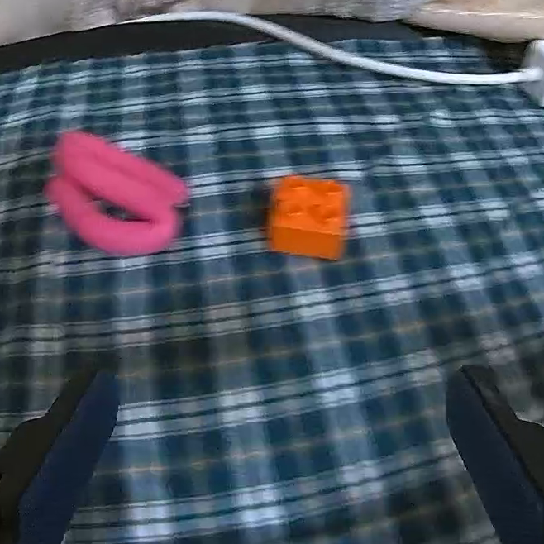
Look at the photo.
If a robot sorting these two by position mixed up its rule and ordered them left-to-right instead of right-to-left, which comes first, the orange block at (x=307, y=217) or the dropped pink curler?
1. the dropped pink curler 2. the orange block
1
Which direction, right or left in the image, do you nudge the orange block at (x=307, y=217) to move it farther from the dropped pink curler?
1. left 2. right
2
